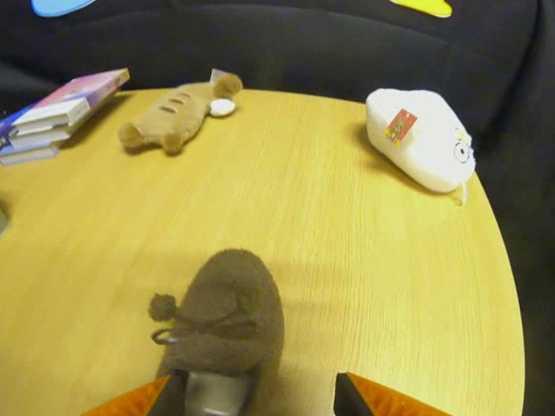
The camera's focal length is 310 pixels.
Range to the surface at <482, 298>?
10.5 inches
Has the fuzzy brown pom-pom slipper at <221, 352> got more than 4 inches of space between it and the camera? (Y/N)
Y
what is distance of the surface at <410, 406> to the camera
3.5 inches
